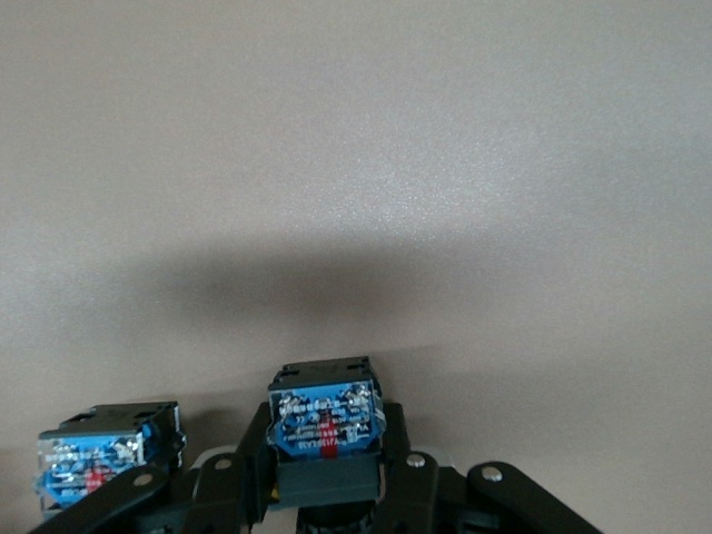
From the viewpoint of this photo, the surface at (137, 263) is 16 cm away.
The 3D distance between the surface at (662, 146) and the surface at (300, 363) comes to 16 cm.
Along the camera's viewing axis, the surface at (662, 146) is 16 cm out.
